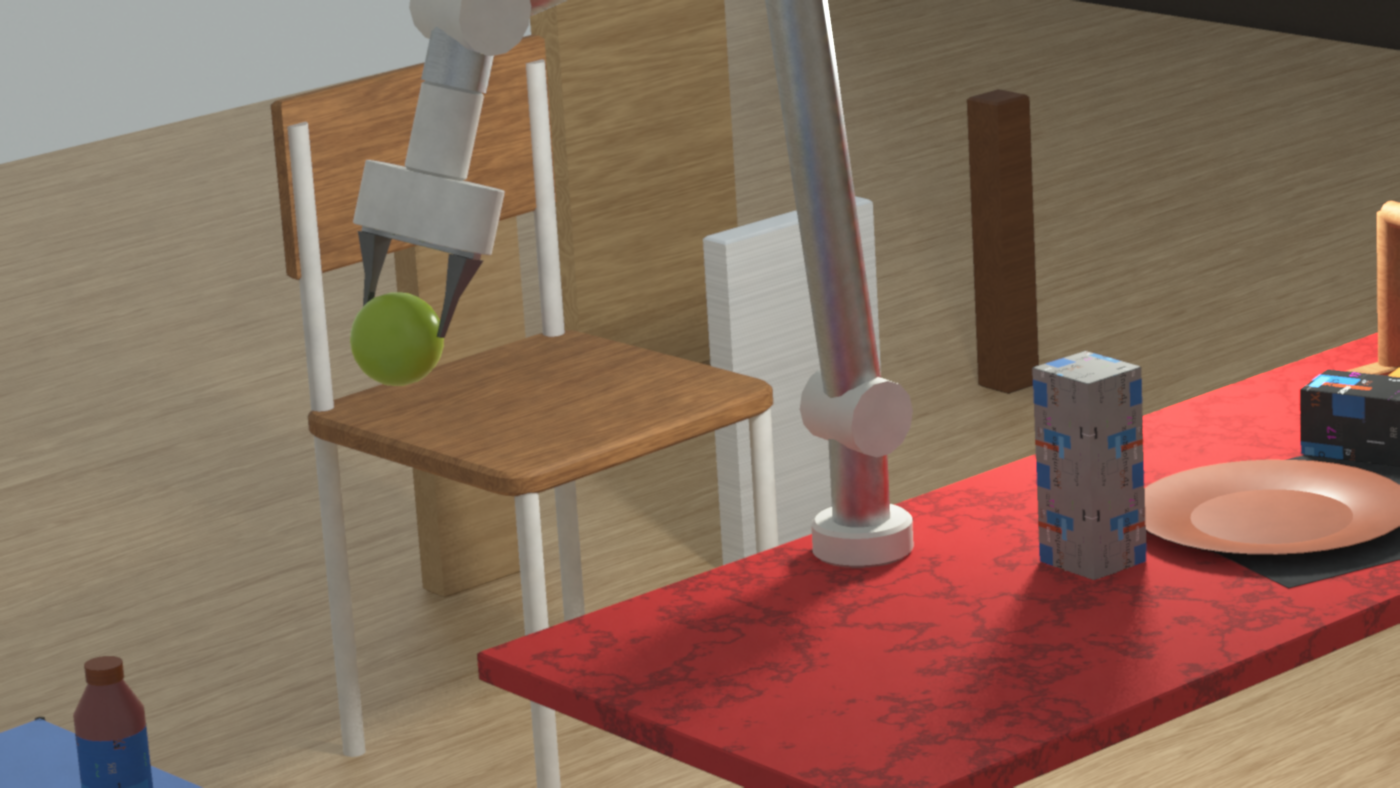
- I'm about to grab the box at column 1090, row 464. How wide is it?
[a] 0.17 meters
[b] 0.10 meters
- [b]
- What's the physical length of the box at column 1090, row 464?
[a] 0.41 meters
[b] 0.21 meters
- [b]
